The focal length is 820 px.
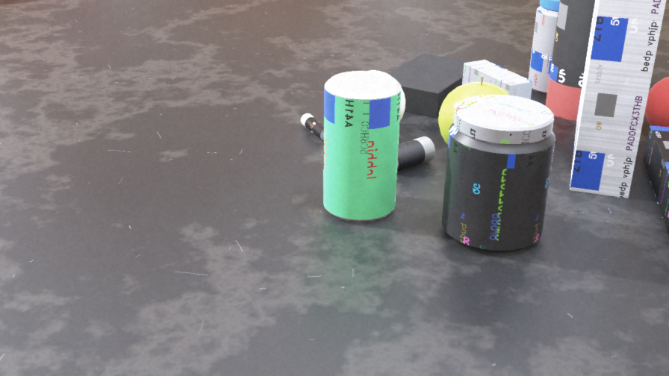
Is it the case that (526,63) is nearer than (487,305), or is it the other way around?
(487,305)

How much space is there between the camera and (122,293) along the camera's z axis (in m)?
0.625

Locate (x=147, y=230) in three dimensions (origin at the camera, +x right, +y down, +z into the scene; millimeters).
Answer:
(-163, 37, 714)

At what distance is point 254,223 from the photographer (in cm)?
72.8

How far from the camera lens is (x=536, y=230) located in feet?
2.250

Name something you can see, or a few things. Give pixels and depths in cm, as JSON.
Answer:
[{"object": "can", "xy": [361, 145], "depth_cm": 69.4}, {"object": "jar", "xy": [498, 172], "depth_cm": 64.8}, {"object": "battery", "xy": [313, 125], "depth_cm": 90.7}]

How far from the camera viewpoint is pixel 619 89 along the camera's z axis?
29.13 inches

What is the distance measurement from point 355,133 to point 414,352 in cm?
20.6

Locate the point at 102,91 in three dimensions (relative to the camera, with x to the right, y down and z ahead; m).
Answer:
(-0.292, -0.122, 1.032)

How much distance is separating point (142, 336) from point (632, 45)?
1.577 feet

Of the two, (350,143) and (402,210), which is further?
(402,210)

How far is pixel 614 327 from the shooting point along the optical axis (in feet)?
1.950

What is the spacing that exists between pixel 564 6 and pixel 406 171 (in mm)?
285

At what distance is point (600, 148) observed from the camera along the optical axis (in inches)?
30.22

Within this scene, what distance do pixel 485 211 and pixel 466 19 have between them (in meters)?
0.781

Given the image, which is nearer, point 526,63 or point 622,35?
point 622,35

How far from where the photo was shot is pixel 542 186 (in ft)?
2.190

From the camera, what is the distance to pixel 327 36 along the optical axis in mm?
1269
